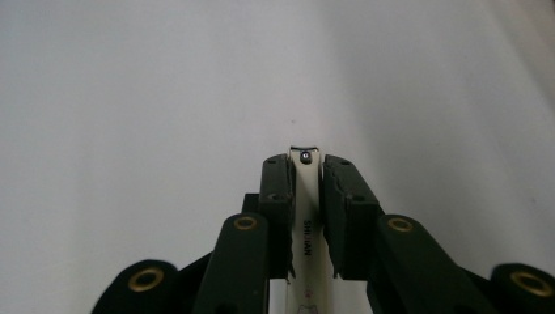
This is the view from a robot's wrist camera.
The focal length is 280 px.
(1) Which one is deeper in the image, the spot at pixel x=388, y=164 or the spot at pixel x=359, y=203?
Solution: The spot at pixel x=388, y=164.
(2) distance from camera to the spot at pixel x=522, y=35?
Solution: Approximately 14.3 centimeters.
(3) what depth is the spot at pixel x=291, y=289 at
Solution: Approximately 8.4 centimeters.
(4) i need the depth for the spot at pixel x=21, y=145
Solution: Approximately 14.1 centimeters.
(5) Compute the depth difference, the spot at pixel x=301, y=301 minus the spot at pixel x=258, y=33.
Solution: Approximately -7.1 centimeters.
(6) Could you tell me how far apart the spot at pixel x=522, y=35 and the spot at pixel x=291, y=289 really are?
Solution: Approximately 16.7 centimeters.
